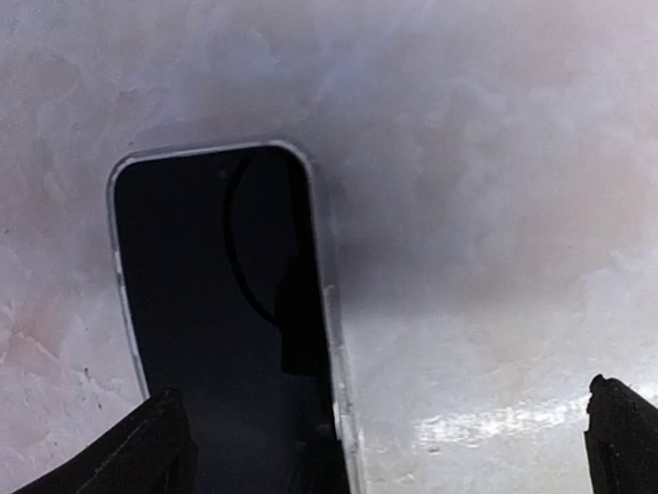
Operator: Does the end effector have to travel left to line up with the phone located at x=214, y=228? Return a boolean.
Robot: true
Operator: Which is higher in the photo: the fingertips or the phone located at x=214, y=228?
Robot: In the photo, the phone located at x=214, y=228 appears higher than the fingertips.
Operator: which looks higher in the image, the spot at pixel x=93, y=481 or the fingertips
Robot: In the image, the fingertips appear higher than the spot at pixel x=93, y=481.
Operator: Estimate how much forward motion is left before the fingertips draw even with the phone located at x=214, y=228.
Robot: It's 5.7 cm.
